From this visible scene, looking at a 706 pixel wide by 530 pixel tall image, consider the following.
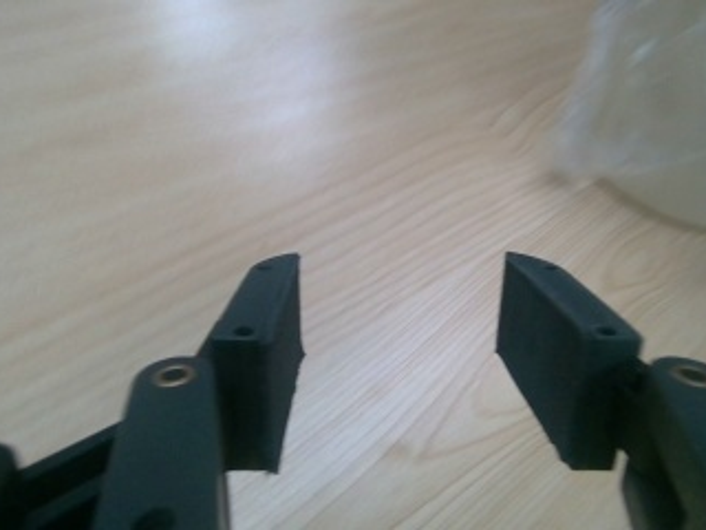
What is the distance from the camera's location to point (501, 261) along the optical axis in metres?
0.241

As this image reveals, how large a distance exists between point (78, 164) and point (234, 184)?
0.271ft

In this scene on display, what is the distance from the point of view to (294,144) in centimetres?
27.8

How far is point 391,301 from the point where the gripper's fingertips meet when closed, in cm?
10.6

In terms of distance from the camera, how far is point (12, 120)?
0.871ft

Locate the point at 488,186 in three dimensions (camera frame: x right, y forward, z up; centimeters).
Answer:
(7.8, 27.4, 4.5)

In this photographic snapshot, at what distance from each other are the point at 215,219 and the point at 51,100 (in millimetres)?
139

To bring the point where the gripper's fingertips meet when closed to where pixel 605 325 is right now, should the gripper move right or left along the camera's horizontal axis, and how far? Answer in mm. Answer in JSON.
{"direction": "right", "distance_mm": 30}

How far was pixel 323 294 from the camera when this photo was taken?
0.713 ft

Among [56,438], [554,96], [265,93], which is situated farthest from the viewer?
[554,96]

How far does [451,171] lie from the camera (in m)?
0.279

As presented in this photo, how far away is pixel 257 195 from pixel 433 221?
0.093 meters

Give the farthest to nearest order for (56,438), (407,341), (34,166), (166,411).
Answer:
1. (34,166)
2. (407,341)
3. (56,438)
4. (166,411)

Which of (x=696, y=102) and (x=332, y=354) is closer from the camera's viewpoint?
(x=332, y=354)

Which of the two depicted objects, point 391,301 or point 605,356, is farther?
point 391,301

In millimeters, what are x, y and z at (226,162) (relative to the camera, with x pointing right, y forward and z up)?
(-70, 263, 56)

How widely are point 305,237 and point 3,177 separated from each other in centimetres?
15.6

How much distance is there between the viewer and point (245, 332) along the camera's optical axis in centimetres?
7.7

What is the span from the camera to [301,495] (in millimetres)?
165

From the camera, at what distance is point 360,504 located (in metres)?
0.166

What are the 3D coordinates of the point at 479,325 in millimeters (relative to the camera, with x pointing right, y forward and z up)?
(57, 216, -27)

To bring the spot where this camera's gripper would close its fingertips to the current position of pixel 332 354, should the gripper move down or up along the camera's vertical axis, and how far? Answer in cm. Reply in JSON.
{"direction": "down", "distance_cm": 3.0}

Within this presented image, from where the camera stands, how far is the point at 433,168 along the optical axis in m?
0.279

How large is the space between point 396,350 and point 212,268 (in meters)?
0.091

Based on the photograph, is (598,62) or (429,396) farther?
(598,62)

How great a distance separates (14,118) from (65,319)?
0.476 ft

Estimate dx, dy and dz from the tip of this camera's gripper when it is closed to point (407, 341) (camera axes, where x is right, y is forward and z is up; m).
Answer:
(0.014, 0.094, -0.025)
